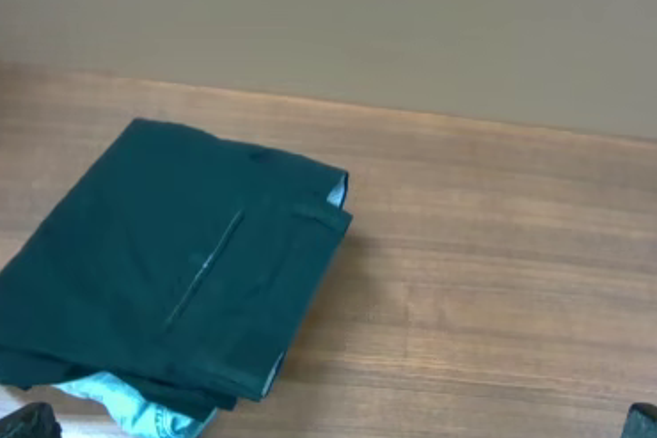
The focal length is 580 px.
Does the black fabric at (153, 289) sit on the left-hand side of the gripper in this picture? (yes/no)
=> Yes.
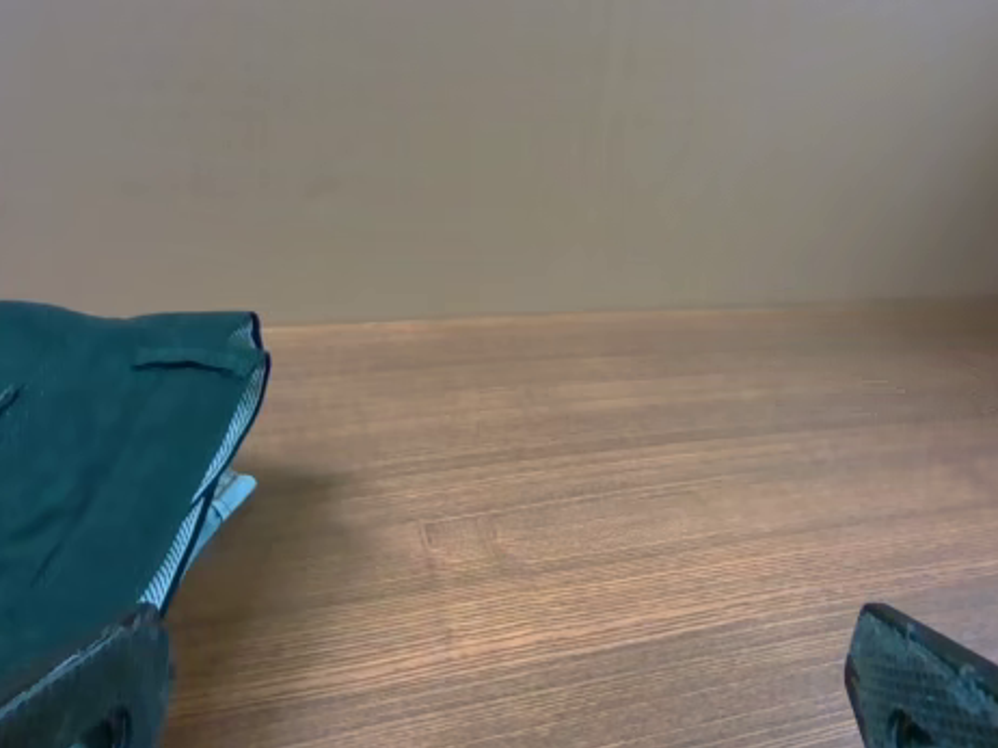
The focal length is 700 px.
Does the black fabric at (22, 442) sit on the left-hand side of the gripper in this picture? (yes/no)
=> Yes.
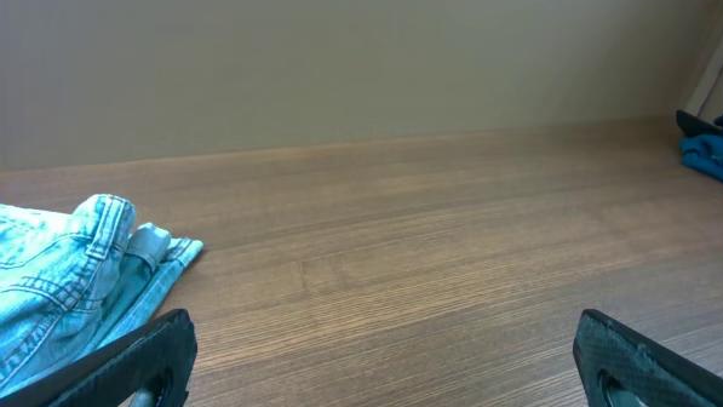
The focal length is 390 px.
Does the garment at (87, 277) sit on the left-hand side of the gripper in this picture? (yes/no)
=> Yes.
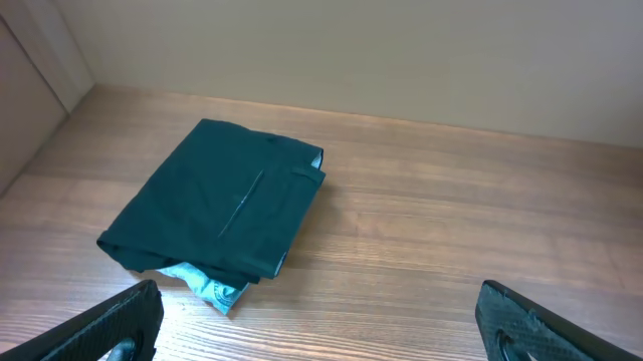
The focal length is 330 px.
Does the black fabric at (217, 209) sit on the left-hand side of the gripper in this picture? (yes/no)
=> Yes.
